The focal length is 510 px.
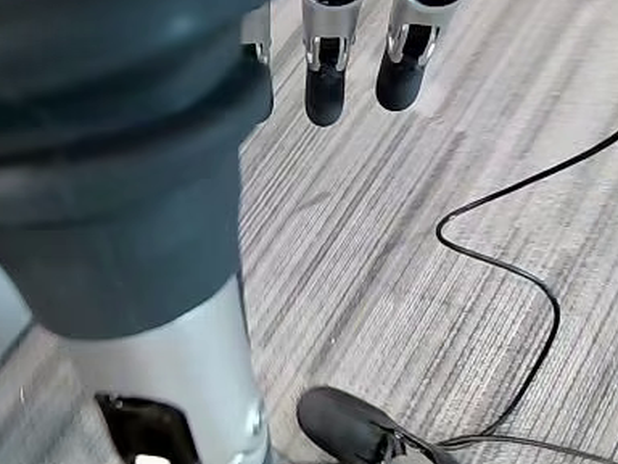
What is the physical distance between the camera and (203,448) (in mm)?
68

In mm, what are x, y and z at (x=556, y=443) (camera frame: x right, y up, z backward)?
(269, -232, -577)

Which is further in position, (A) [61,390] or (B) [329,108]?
(A) [61,390]

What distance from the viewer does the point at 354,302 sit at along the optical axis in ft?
2.098

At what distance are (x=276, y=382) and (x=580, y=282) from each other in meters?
0.386

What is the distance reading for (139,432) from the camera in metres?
0.065

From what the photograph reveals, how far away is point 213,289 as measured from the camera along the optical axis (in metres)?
0.061

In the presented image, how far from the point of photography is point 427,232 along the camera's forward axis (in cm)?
66.3

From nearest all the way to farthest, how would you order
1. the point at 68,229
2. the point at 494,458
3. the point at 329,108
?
the point at 68,229 → the point at 329,108 → the point at 494,458

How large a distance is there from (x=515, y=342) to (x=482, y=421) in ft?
0.329

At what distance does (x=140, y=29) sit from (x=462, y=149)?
0.699m

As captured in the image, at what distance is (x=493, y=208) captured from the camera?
2.198 ft

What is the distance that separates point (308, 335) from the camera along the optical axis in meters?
0.631

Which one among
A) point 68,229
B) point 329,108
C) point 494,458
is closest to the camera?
point 68,229

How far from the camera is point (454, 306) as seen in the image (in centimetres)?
63.1

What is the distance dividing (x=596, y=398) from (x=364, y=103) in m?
0.463

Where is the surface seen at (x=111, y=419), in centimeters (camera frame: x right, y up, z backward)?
(-2.6, -2.4, -6.5)

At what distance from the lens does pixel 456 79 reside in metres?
0.738

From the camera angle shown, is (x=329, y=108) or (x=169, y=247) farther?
(x=329, y=108)

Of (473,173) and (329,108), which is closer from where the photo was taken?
(329,108)

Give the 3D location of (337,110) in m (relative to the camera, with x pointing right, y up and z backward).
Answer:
(0.011, 0.051, -0.215)

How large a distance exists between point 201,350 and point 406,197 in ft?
2.089

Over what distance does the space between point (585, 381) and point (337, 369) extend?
27.8cm
